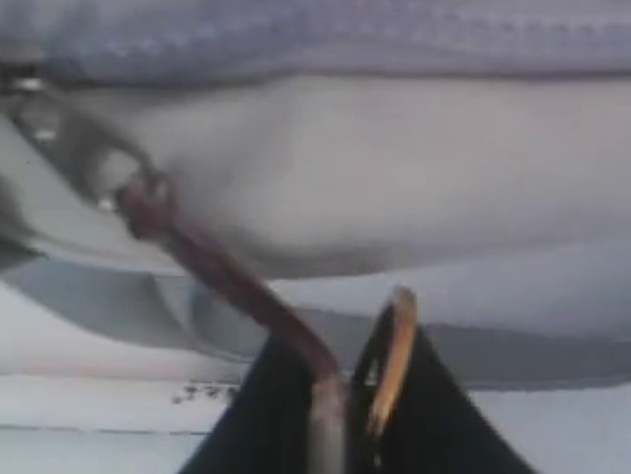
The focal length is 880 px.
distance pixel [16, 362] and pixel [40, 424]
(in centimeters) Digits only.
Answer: 2
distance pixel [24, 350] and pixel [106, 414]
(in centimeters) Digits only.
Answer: 3
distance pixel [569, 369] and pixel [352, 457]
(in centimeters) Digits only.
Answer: 17
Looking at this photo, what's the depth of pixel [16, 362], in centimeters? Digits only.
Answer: 24
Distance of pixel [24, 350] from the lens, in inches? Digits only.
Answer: 9
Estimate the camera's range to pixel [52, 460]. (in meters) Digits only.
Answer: 0.25
